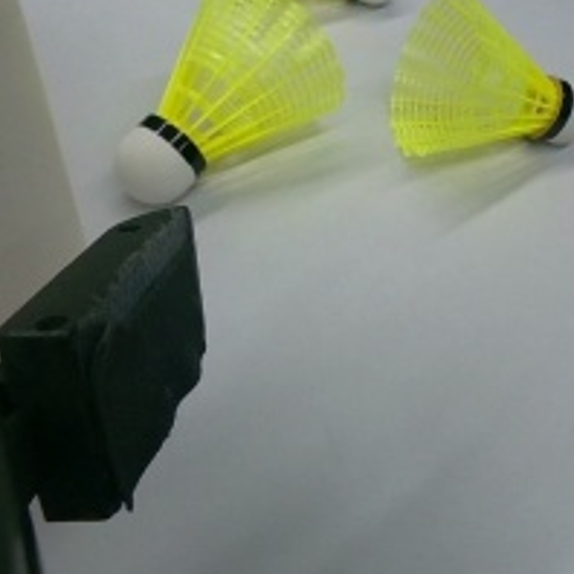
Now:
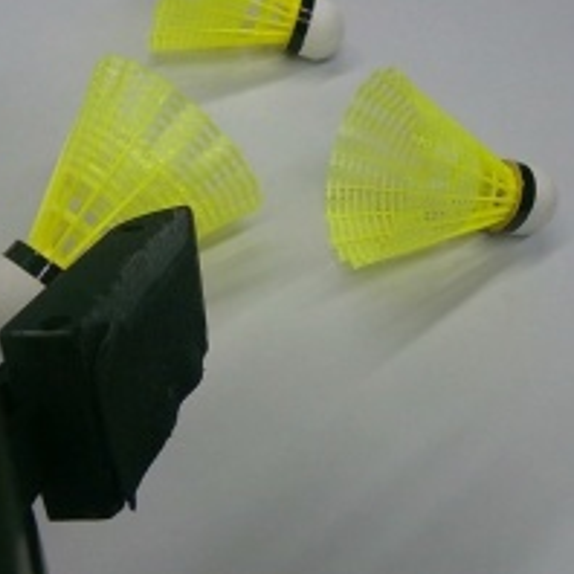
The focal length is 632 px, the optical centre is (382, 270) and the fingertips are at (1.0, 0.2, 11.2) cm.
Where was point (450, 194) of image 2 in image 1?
[500, 101]
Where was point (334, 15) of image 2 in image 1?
out of view
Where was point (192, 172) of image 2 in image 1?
[294, 61]
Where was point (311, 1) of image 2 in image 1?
out of view
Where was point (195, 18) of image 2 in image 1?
out of view
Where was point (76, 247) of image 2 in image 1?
[200, 118]
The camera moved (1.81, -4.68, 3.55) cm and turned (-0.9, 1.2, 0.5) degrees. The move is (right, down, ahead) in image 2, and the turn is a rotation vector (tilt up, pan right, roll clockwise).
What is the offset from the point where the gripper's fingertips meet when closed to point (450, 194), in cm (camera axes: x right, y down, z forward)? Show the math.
Match in image 1: (500, 101)
Lens distortion: small
With the camera's turn undone = (500, 101) rotated by (0.9, -1.2, -0.5) degrees = (485, 90)
Shift in y = 90 - 194 = -104 px
Pixels from centre = 90 - 270 = -180 px
Depth = (focal length * move down - pixels from centre * move ahead) / shift = (632 * (-4.68) - (-180) * 3.55) / (-104) = (-2957.76 - (-639)) / (-104) = -2318.76 / (-104) = 22.3 cm
Right of the camera = (x - centre x) * depth / focal length = (450 - 382) * 22.3 / 632 = 2.4 cm
Down from the camera = (y - centre y) * depth / focal length = (194 - 270) * 22.3 / 632 = -2.7 cm
From the fingertips = (right, down, depth) - fingertips = (2.4, -2.7, 22.3) - (1.0, 0.2, 11.2) = (1.4, -2.9, 11.1) cm
Would closing now pinch that exact spot? no
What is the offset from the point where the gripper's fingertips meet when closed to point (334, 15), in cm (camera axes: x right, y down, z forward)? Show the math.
Match in image 1: out of view, so can't triangulate
Depth by eye ~ 27.8 cm
Right of the camera = (x - centre x) * depth / focal length = (334 - 382) * 27.8 / 632 = -2.1 cm
Down from the camera = (y - centre y) * depth / focal length = (15 - 270) * 27.8 / 632 = -11.2 cm
From the fingertips = (right, down, depth) - fingertips = (-2.1, -11.2, 27.8) - (1.0, 0.2, 11.2) = (-3.1, -11.4, 16.6) cm
Would closing now pinch that exact spot? no
